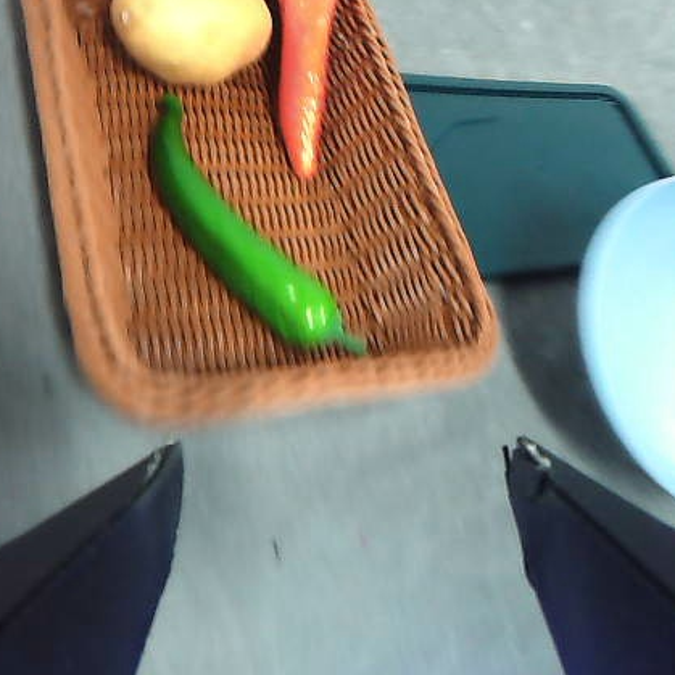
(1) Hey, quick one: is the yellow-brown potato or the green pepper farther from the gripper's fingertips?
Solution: The yellow-brown potato
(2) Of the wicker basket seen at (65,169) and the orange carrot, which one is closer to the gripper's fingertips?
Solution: The wicker basket
